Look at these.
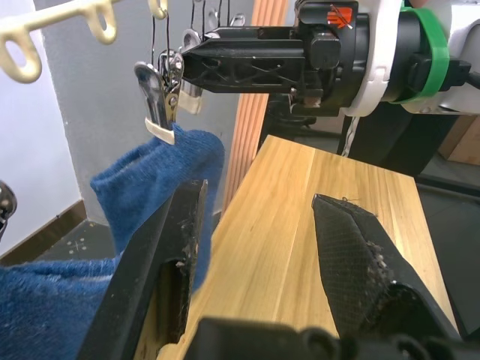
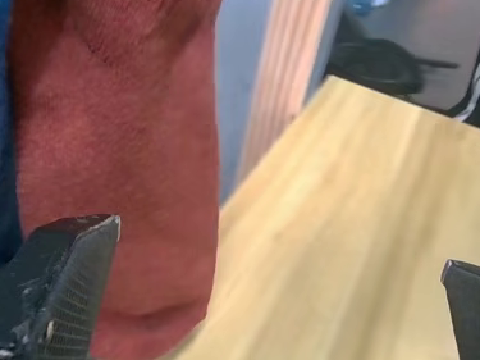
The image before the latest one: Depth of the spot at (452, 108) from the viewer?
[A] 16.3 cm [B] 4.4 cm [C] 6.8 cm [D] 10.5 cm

[A]

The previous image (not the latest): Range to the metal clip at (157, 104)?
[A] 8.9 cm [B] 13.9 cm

[B]

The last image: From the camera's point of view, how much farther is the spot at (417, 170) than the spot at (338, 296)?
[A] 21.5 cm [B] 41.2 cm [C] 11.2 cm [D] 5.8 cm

[C]

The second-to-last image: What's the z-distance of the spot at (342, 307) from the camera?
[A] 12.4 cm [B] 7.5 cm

[B]

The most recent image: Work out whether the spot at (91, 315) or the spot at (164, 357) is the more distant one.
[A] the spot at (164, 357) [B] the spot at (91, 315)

[A]

